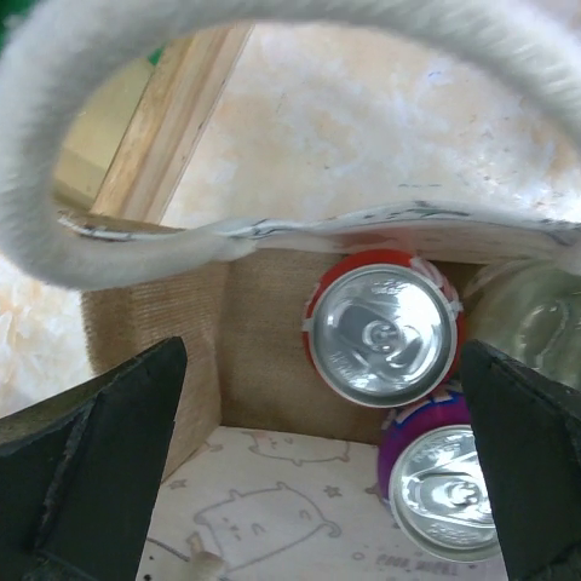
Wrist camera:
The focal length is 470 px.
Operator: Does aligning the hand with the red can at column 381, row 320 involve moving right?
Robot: Yep
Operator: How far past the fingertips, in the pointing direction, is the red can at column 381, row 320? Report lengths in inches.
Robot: 1 inch
